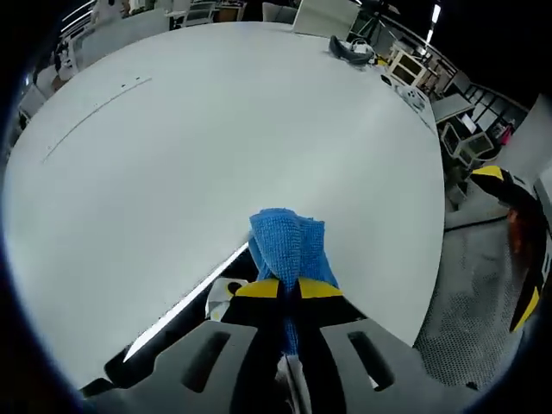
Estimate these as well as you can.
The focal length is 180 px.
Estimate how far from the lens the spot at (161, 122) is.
I'd say 0.18 meters.
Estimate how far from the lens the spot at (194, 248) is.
I'd say 0.13 meters.
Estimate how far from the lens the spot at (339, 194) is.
I'd say 0.19 meters.
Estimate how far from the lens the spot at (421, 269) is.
I'd say 0.18 meters.
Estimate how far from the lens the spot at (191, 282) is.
I'd say 0.12 meters.
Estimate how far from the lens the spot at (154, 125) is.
I'd say 0.17 meters.
